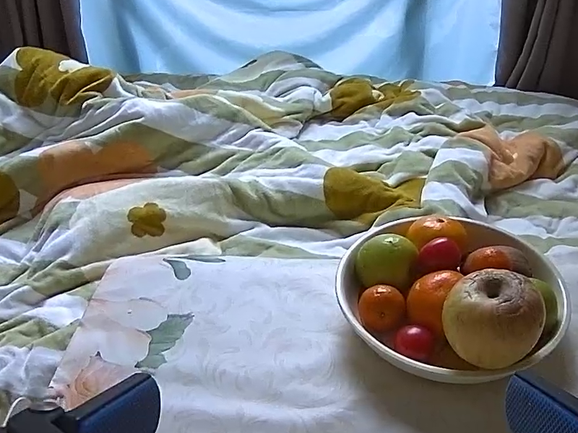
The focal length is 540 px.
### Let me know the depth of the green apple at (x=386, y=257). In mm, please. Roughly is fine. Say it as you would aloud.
four hundred thirty-four millimetres

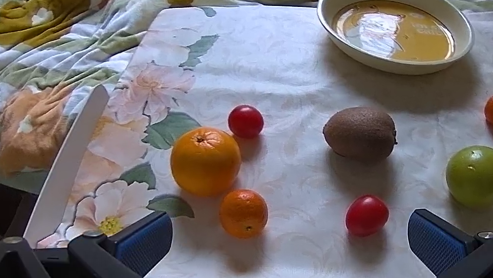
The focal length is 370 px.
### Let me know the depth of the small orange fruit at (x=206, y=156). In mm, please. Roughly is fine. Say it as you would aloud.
two hundred sixty-nine millimetres

